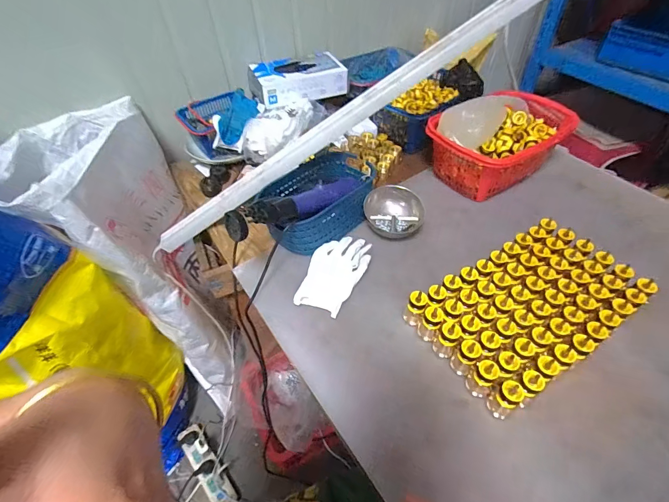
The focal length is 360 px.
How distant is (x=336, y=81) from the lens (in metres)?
0.870

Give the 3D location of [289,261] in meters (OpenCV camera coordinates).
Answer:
(-0.078, 0.018, 0.611)

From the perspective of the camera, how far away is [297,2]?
0.856m

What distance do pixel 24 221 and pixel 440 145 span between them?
699 millimetres

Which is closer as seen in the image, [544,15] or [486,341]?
[486,341]

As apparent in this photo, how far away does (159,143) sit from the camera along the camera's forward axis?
0.813 meters

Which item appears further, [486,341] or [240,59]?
[240,59]

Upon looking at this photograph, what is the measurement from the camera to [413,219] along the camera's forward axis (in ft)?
2.169

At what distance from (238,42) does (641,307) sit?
0.926 metres

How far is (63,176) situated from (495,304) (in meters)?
0.675

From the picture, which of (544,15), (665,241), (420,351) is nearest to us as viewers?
(420,351)

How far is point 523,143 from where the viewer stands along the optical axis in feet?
2.293

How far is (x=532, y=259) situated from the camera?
1.875ft

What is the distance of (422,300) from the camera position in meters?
0.528

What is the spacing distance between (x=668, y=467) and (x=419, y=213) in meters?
0.466

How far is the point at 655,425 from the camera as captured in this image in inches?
17.22

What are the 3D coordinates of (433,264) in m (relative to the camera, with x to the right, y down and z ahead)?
(0.173, 0.024, 0.623)

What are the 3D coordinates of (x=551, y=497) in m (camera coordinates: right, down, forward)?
(0.244, 0.276, 0.400)

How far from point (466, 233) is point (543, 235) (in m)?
0.127

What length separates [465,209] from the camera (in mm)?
718

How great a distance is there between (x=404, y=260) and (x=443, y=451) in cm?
29.7

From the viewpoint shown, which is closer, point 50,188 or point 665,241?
point 50,188

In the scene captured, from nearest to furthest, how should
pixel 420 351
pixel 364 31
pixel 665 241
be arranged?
pixel 420 351, pixel 665 241, pixel 364 31
